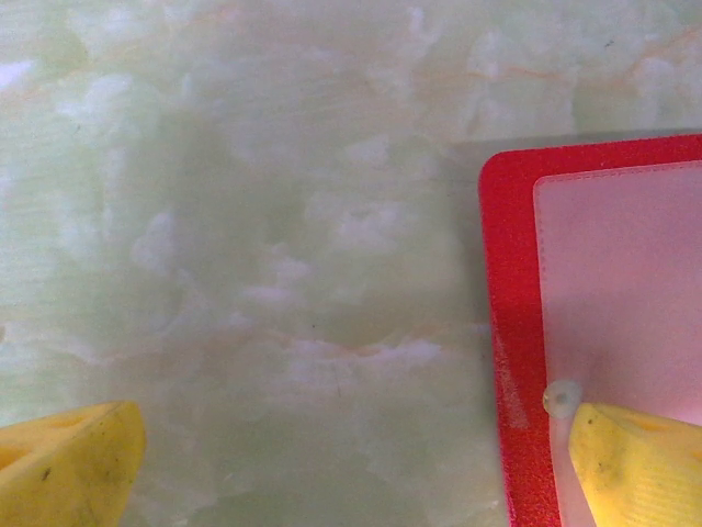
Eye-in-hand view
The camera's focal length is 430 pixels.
camera depth of the pocket seen at 625,275 - 9.5 cm
point 64,33 distance from viewpoint - 10.9 cm
point 399,234 range from camera - 10.2 cm
real distance the pocket seen at 625,275 to point 414,82 - 6.6 cm
